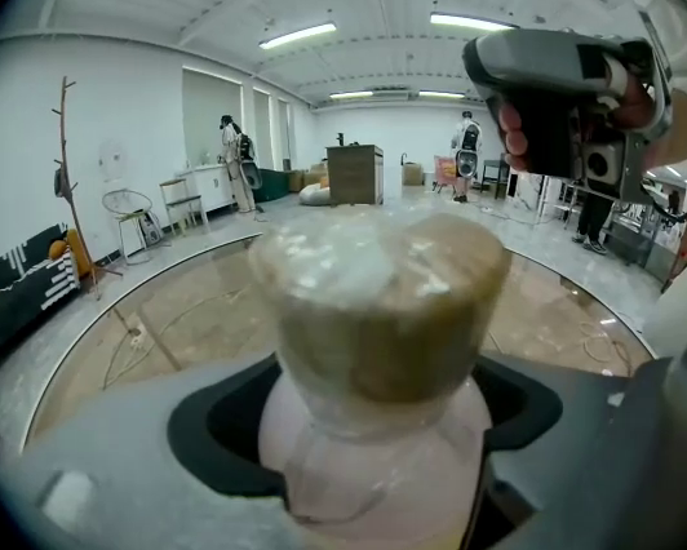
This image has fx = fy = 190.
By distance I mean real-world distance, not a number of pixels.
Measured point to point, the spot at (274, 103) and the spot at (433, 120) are 15 ft apart.
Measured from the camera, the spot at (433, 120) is 15 ft away.
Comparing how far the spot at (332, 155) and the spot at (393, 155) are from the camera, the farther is the spot at (393, 155).
